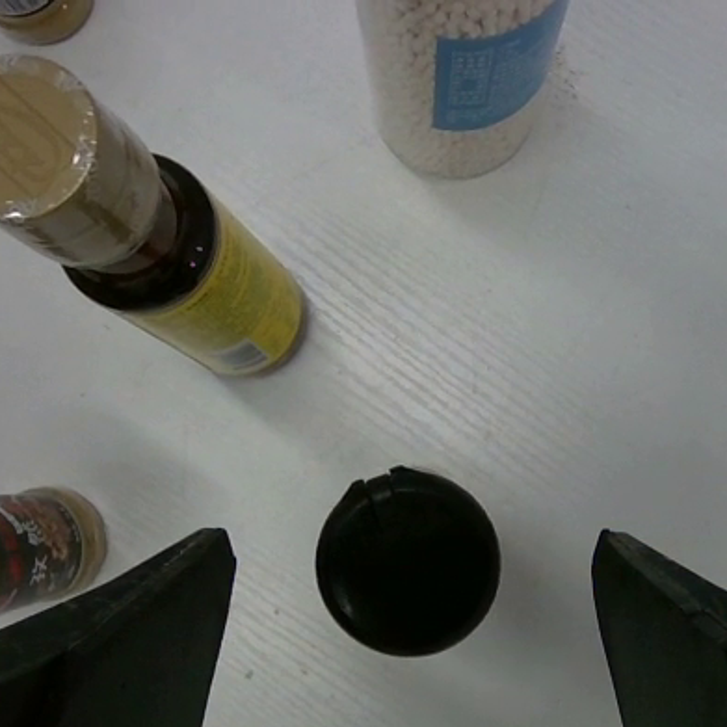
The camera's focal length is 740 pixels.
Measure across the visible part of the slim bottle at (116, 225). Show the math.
Real size ≈ 3.5 cm
Edges: (70, 282), (171, 160)
Apparent size = √((171 − 70)² + (282 − 160)²) = 158 px
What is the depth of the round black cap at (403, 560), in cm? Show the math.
Real size ≈ 4.0 cm
Edges: (331, 512), (484, 614)
Apparent size = √((484 − 331)² + (614 − 512)²) = 184 px
Distance = focal length × real size / apparent size = 740 × 4.0 / 184 = 16.1 cm
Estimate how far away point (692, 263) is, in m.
0.264
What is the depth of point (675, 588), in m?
0.106
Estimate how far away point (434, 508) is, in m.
0.159
